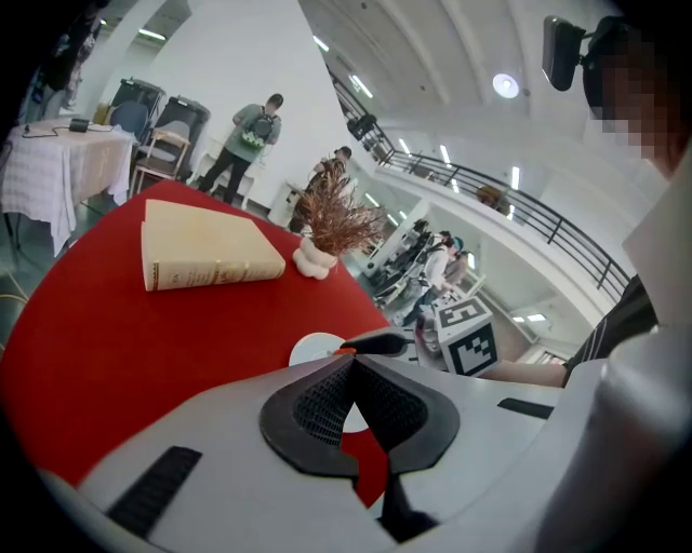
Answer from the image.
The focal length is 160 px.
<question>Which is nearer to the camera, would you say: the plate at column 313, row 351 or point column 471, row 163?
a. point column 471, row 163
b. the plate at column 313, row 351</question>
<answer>b</answer>
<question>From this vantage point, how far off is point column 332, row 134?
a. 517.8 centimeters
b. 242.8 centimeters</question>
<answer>b</answer>
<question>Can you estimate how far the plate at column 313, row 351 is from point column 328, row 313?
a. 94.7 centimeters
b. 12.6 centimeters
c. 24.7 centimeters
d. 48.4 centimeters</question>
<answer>b</answer>
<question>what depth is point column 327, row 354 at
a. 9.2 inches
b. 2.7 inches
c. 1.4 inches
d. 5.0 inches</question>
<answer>a</answer>
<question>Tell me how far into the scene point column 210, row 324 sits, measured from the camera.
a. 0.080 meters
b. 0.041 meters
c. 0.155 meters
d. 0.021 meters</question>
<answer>c</answer>
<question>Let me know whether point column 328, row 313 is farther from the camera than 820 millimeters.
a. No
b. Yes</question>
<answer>a</answer>
